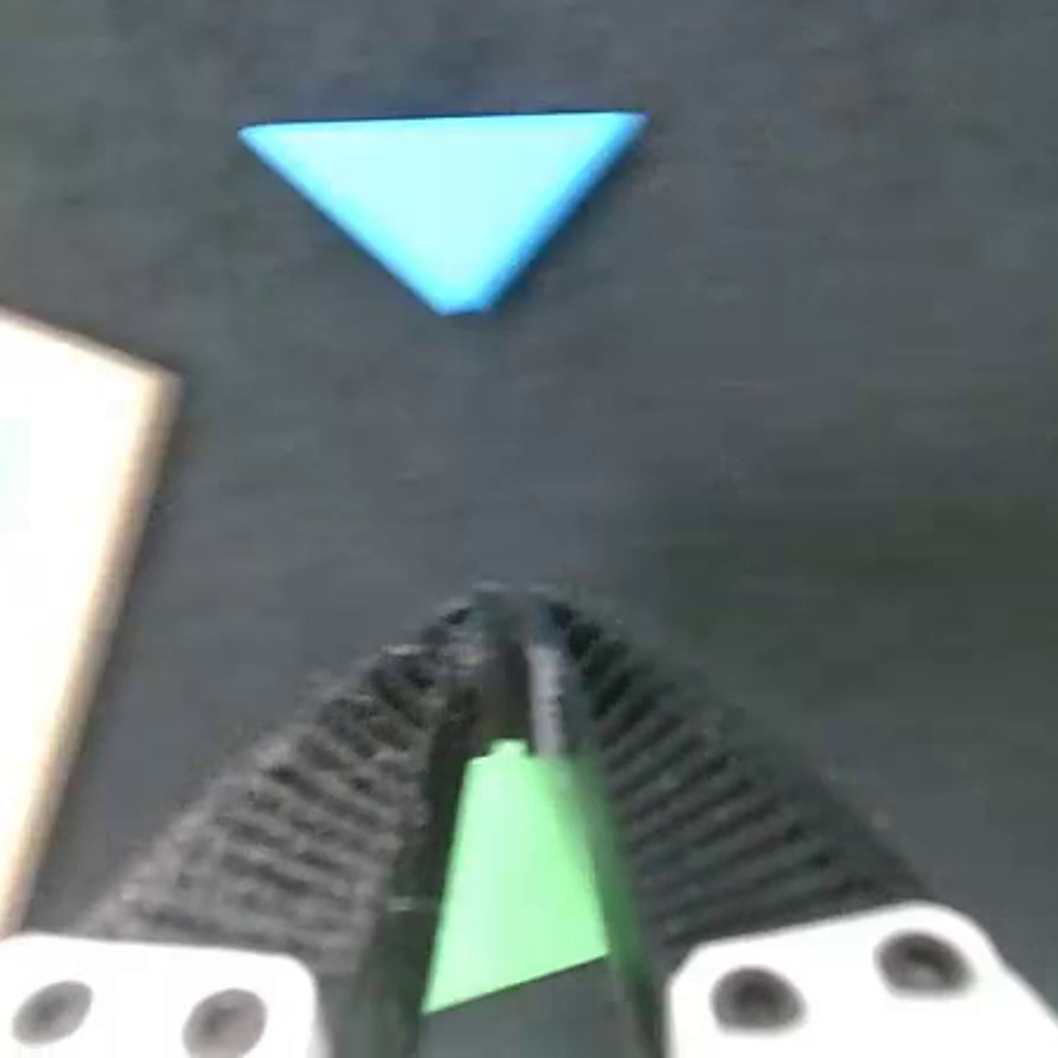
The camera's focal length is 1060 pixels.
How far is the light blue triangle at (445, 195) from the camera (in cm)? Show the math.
True size ≈ 2.4 cm
Edge pixels: (442, 118), (450, 313)
Size in pixels = sqrt((450 - 442)^2 + (313 - 118)^2) = 195 px
Distance = focal length * true size / size in pixels = 1060 * 2.4 / 195 = 13.0 cm
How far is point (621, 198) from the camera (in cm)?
14.5
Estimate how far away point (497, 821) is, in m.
0.15
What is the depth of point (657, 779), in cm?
9.5
